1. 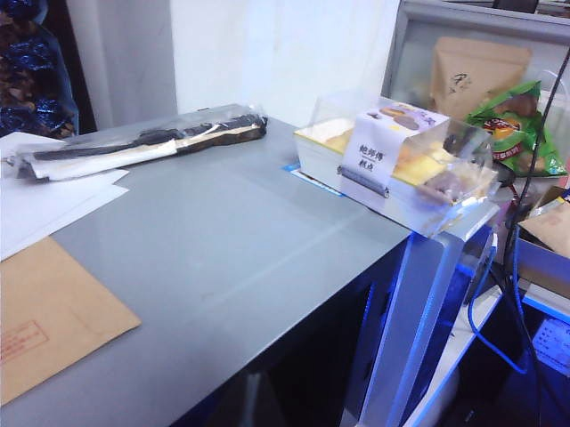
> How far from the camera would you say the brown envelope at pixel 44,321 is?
approximately 0.181 meters
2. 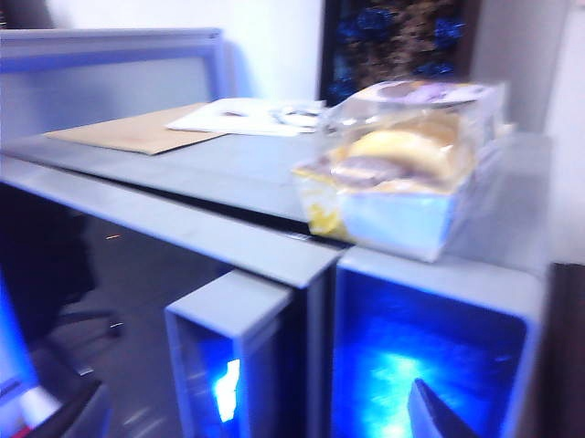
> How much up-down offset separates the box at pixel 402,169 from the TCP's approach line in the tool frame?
up 0.009 meters
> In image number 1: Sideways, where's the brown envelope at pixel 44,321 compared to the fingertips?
left 0.102 meters
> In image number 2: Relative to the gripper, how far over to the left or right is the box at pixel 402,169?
right 0.050 meters
